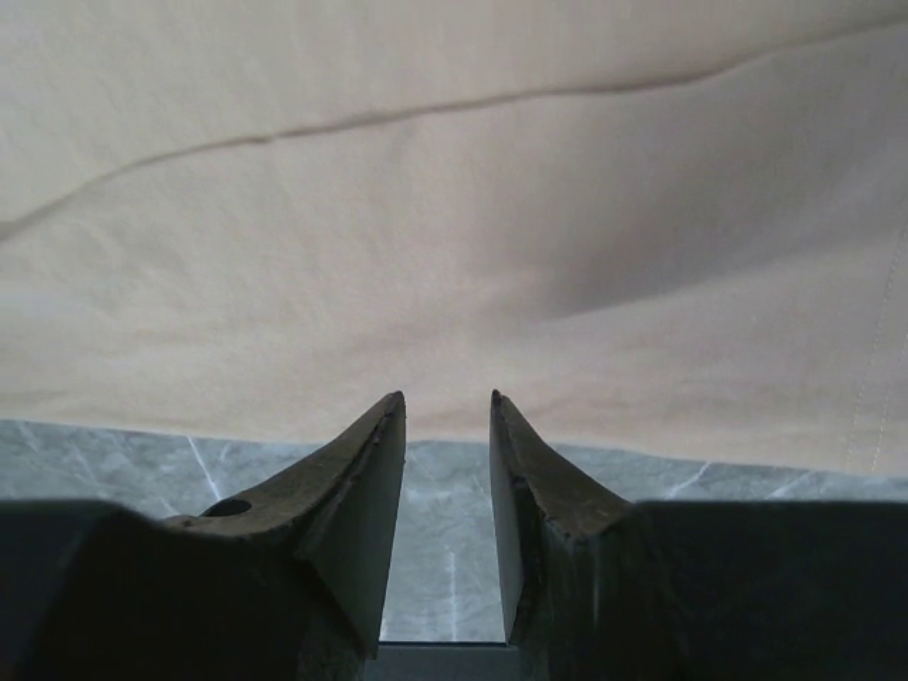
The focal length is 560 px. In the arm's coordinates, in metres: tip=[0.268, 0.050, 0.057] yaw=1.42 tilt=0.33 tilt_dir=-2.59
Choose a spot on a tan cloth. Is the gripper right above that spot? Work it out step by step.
Tan cloth: pixel (622, 213)
Spot straight below the gripper: (481, 311)
Offset right in the image ≈ 0.040 m
Offset up in the image ≈ 0.038 m
Image right, in the arm's axes = (cos(yaw), sin(yaw)) = (cos(1.42), sin(1.42)) = (0.150, 0.989)
Image up, in the arm's axes = (-sin(yaw), cos(yaw)) = (-0.989, 0.150)
Move = offset right × image right + offset up × image up = 0.040 × (0.150, 0.989) + 0.038 × (-0.989, 0.150) = (-0.032, 0.045) m
New position = tip + move = (0.268, 0.050) + (-0.032, 0.045) = (0.236, 0.095) m
Length of the move = √((-0.032)² + 0.045²) = 0.055 m
Lined up (within 0.02 m)? 0.055 ≥ 0.02, so no
